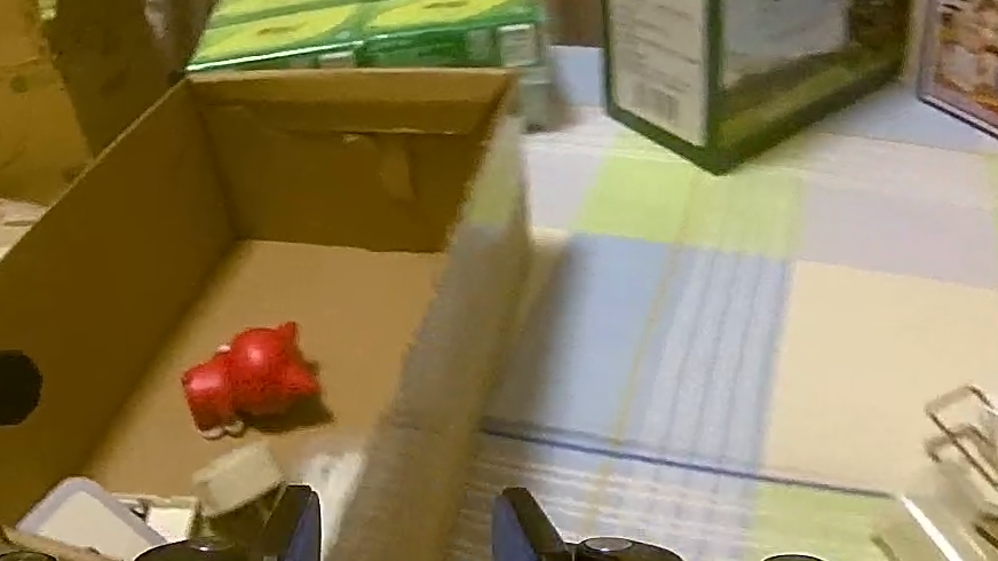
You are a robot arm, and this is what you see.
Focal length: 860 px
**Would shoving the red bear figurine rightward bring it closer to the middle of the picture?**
yes

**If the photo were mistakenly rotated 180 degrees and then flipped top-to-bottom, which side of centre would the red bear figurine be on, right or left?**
right

